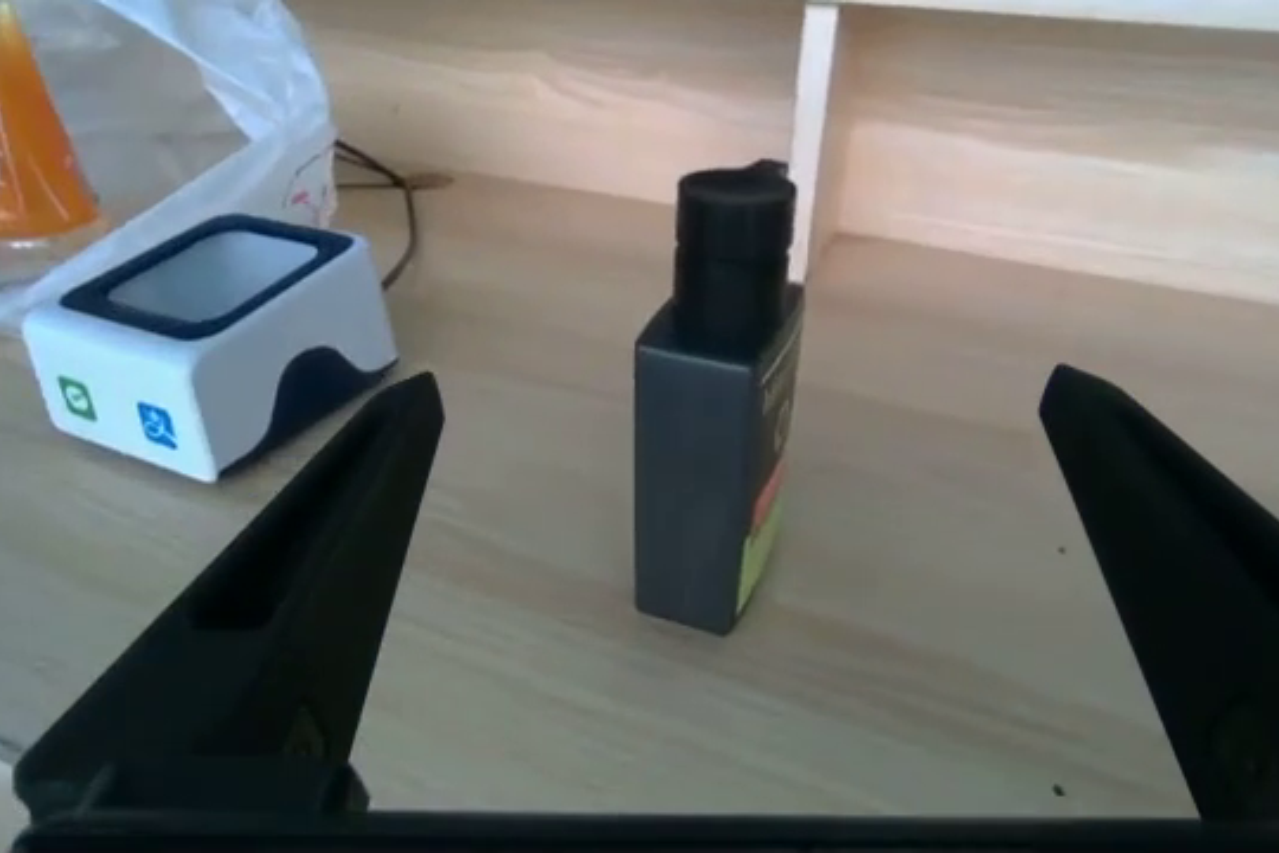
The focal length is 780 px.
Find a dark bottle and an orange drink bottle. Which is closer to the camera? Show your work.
Dark bottle: pixel (718, 344), depth ≈ 20.5 cm
Orange drink bottle: pixel (27, 193), depth ≈ 48.7 cm
Comparison: 20.5 < 48.7
Closer: dark bottle
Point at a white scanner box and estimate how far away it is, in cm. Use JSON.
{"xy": [202, 351], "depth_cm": 29.2}
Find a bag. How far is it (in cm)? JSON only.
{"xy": [185, 86], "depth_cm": 57.1}
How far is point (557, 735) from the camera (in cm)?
23.3
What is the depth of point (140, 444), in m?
0.314
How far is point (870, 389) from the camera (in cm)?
39.3
